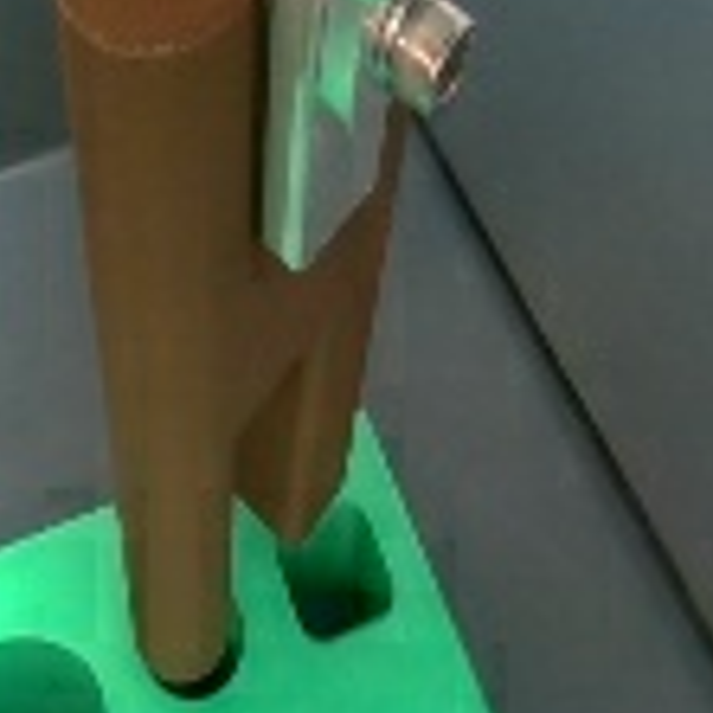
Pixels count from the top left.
At what distance from the camera does the spot at column 452, row 401 appear?
Approximately 355 mm
Distance, the spot at column 330, row 311 to the spot at column 285, row 395?
Approximately 24 mm
The spot at column 163, row 639 or the spot at column 298, row 709: which one is farther away from the camera?
The spot at column 298, row 709
Which is further off, the spot at column 517, row 260 or the spot at column 305, row 517?
The spot at column 517, row 260
Give me the depth of the spot at column 330, row 311.
Approximately 183 mm
i need the depth for the spot at column 285, row 395
Approximately 202 mm
